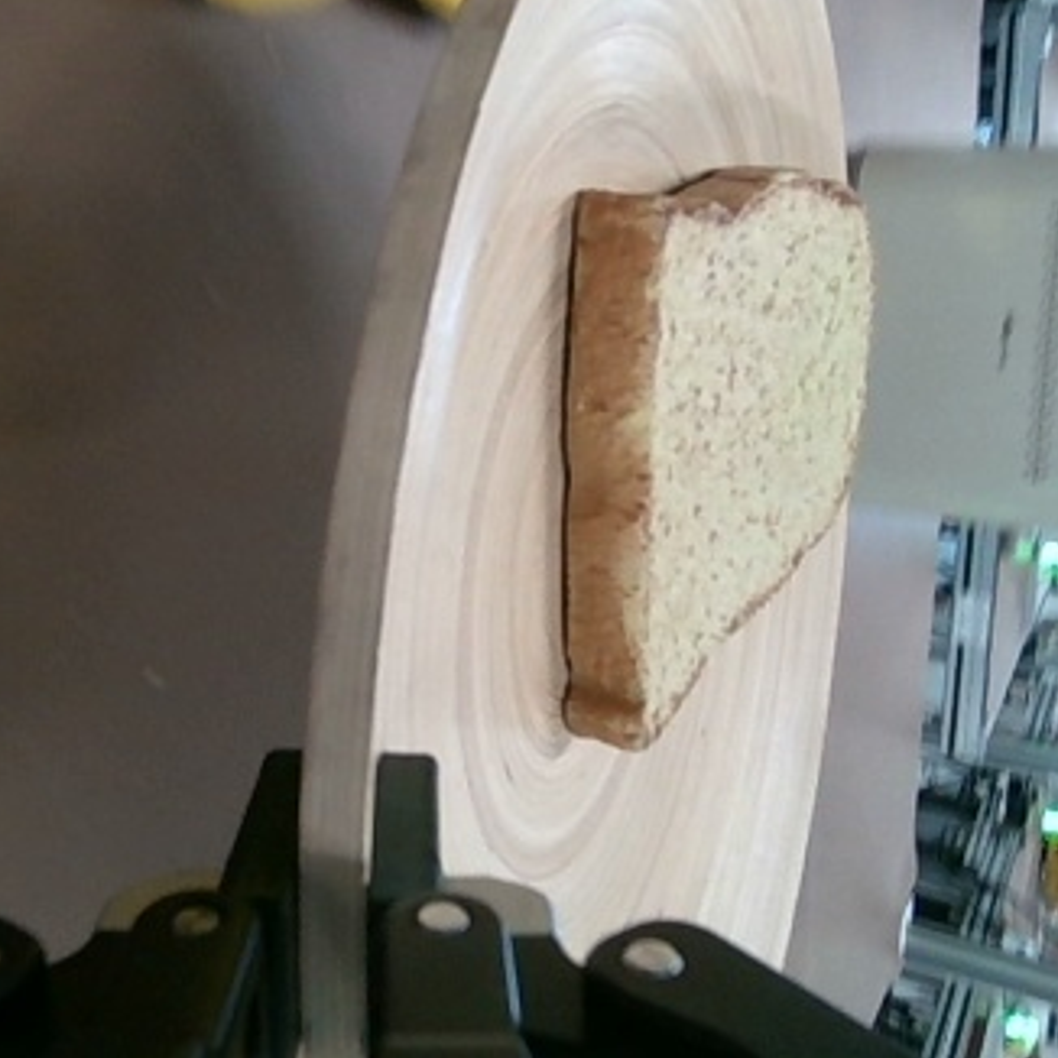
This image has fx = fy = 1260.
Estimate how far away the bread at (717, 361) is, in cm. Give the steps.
Actual size: about 11.0 cm
Edges: (701, 670), (728, 171)
Size in the image = sqrt((728 - 701)^2 + (670 - 171)^2) = 500 px
Depth = focal length * actual size / size in the image = 1260 * 11.0 / 500 = 27.7 cm
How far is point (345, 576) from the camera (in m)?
0.136
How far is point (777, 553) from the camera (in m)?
0.313
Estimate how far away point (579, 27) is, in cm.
22.0
